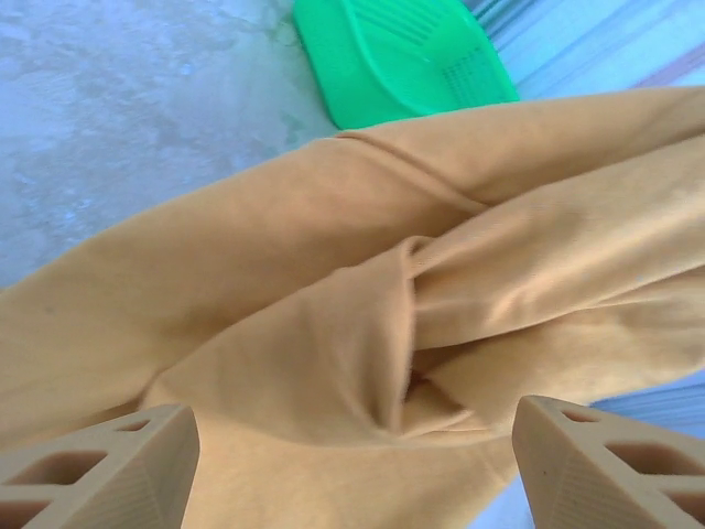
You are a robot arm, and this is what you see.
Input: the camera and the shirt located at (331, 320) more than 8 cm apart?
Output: yes
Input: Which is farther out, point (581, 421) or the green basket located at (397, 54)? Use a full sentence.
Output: Out of point (581, 421) and the green basket located at (397, 54), the one further from the camera is the green basket located at (397, 54).
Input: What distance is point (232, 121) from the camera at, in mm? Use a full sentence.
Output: The distance from the camera to point (232, 121) is 394 mm.
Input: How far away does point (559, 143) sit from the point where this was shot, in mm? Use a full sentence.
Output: The depth of point (559, 143) is 123 mm.
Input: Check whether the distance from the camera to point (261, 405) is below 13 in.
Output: yes
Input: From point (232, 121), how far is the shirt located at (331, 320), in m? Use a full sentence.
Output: Point (232, 121) and the shirt located at (331, 320) are 0.316 m apart.
